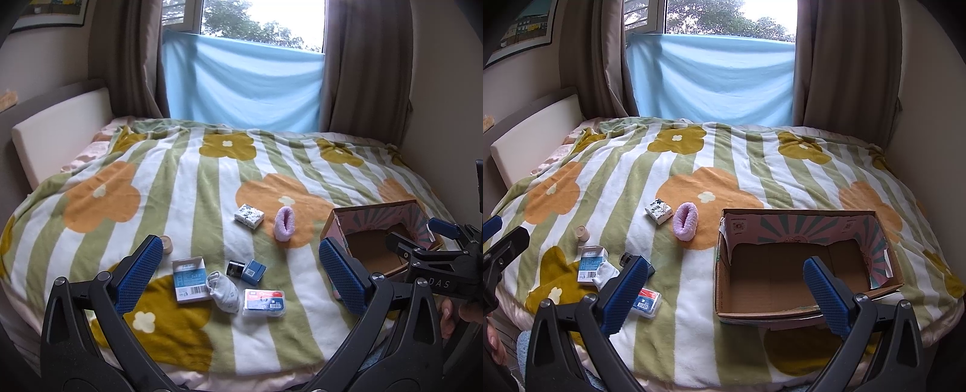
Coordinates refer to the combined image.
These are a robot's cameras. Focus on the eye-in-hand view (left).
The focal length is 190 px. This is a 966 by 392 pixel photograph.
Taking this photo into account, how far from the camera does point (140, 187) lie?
1.587 feet

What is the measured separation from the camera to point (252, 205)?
1.652 feet

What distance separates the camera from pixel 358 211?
1.156ft

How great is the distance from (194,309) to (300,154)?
2.478 feet

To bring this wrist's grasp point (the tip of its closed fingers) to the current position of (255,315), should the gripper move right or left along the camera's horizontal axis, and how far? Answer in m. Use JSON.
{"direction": "right", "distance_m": 0.025}

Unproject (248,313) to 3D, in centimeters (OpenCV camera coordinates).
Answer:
(1.1, 22.4, 26.5)

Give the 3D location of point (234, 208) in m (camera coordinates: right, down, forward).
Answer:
(-0.021, 0.065, 0.496)

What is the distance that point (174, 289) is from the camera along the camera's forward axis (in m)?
0.307

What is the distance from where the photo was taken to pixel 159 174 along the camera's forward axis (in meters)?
0.538

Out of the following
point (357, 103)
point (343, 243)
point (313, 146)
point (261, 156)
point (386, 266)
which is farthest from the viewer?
point (357, 103)

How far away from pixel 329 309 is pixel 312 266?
0.114 meters

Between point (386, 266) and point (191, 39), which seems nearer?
point (386, 266)

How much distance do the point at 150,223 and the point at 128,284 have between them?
390 mm

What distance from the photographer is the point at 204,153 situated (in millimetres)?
743

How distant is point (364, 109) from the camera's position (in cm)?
100.4

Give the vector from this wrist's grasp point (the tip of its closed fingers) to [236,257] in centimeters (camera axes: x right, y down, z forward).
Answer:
(-1.2, 12.5, 25.3)

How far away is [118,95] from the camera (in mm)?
908

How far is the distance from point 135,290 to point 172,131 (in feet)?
2.796

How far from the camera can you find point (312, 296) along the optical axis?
0.301 meters

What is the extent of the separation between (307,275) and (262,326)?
0.496ft

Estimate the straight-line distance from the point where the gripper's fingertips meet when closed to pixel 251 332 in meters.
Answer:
0.252

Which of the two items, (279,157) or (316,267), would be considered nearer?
(316,267)

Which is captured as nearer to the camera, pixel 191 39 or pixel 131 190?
pixel 131 190

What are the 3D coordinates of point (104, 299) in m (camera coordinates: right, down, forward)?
(-0.055, 0.046, 0.048)

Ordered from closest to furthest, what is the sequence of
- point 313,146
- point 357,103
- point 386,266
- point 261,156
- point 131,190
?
point 386,266 → point 131,190 → point 261,156 → point 313,146 → point 357,103

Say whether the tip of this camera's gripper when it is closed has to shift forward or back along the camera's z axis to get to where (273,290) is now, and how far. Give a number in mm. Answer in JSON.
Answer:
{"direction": "forward", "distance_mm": 172}

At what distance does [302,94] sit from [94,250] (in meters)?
1.354
